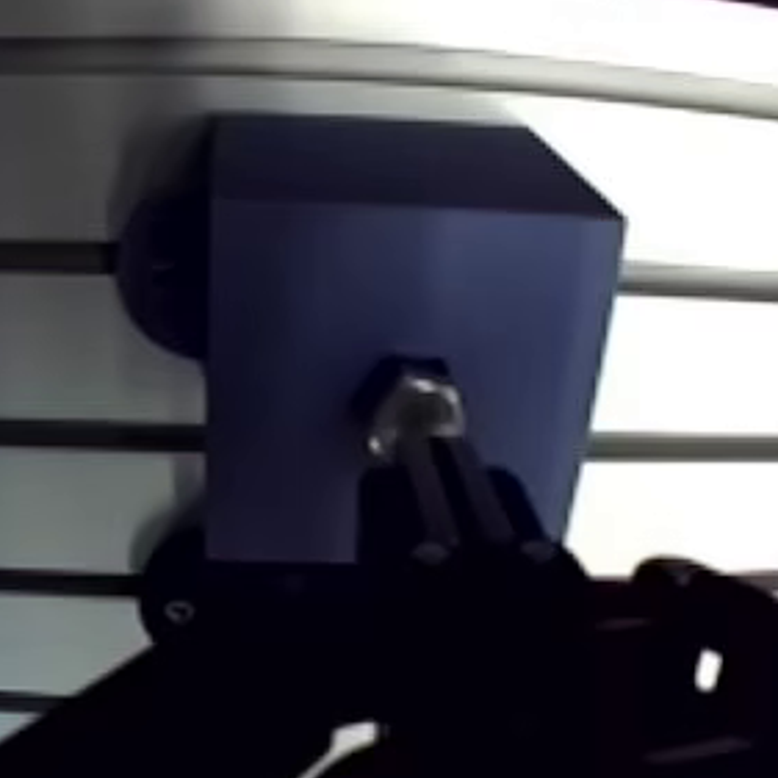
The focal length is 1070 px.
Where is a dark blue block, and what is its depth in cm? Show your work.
Location: (411, 236)
Edges: (209, 339), (604, 339)
Span in pixels = 604 - 209 = 395 px
True span ≈ 7.3 cm
Depth = focal length × true span / span in pixels = 1070 × 7.3 / 395 = 19.8 cm
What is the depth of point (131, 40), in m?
0.24
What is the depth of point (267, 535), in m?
0.21
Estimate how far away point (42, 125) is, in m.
0.24
